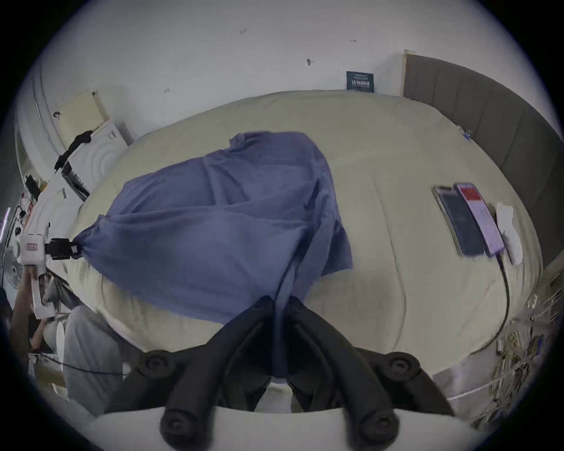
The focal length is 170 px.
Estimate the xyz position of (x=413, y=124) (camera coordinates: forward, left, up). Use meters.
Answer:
(0.340, -0.399, 0.309)

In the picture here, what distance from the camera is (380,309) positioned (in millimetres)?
144

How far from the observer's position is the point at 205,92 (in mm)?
799

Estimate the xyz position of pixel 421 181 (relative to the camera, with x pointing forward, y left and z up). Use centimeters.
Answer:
(22.8, -25.4, 8.2)

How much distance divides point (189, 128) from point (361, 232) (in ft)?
2.63

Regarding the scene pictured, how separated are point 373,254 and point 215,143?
0.46 m

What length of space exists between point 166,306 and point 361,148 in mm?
435

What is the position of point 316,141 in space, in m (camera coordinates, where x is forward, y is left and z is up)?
(0.332, -0.076, 0.187)

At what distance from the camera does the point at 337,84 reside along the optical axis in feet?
2.42

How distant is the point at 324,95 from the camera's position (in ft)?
1.98

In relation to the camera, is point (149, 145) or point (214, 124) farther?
point (149, 145)

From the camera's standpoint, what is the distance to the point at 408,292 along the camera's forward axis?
0.14 meters

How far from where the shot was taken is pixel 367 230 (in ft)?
0.65

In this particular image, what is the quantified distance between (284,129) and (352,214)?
1.008ft

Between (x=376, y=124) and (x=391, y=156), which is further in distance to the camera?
(x=376, y=124)

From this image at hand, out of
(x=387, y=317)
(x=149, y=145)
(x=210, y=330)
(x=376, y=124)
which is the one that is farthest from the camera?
(x=149, y=145)

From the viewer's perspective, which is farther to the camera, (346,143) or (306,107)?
(306,107)

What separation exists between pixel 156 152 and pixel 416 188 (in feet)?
2.74

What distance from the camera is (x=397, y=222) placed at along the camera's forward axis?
0.645 feet

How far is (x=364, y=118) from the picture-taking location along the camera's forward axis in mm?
384

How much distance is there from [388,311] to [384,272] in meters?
0.05

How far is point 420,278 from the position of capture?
5.90 inches

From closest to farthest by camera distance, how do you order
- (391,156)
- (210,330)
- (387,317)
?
(387,317), (210,330), (391,156)
